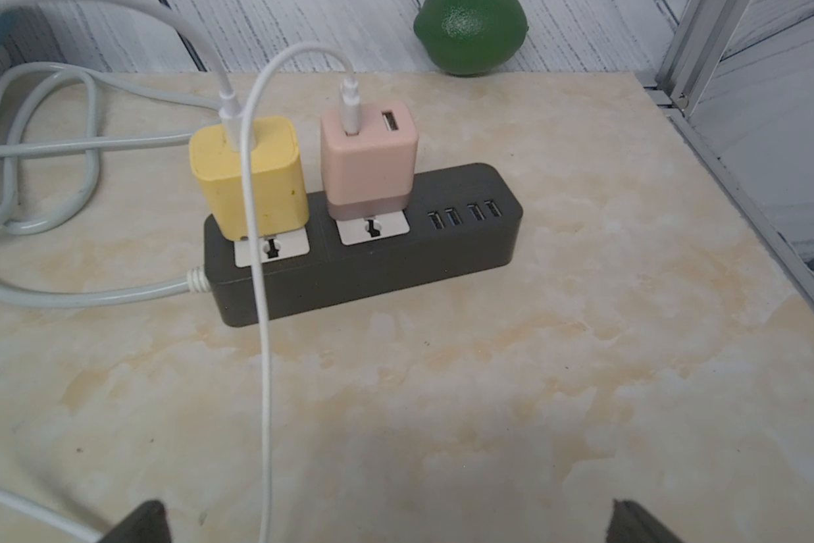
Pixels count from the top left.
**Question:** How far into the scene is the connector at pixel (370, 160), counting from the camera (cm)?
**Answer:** Approximately 17.1 cm

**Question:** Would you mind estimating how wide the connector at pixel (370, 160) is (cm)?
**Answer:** Approximately 3.8 cm

